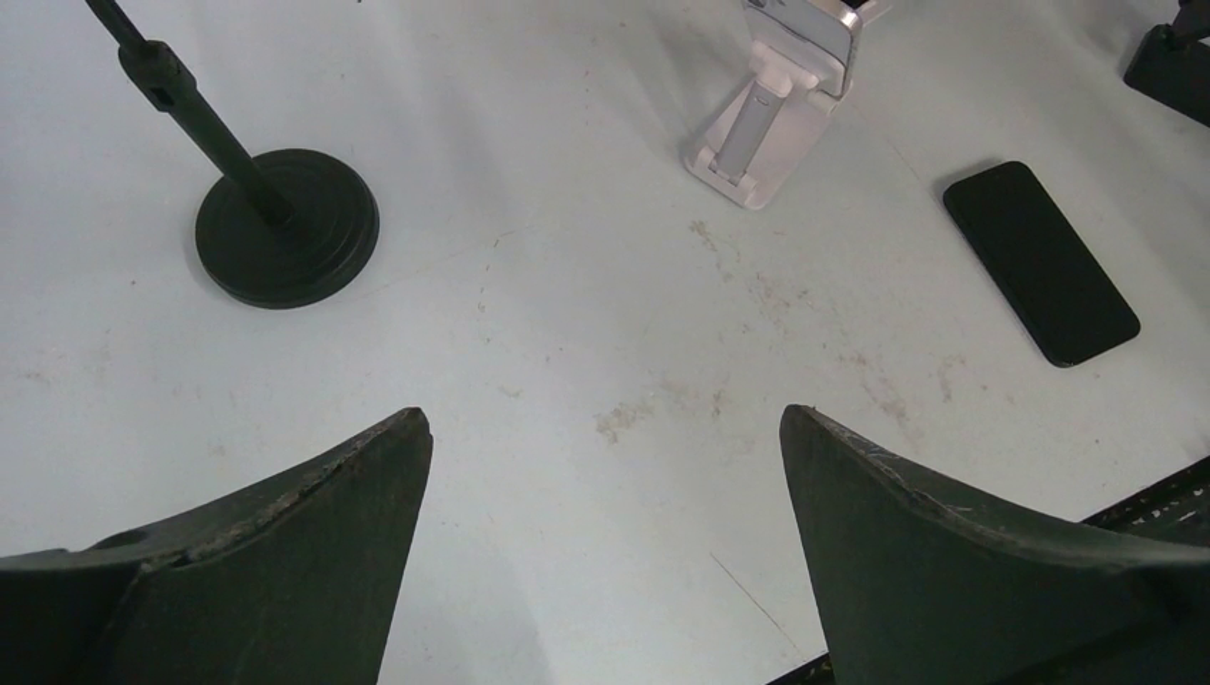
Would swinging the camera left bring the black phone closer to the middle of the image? no
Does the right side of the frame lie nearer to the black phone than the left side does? yes
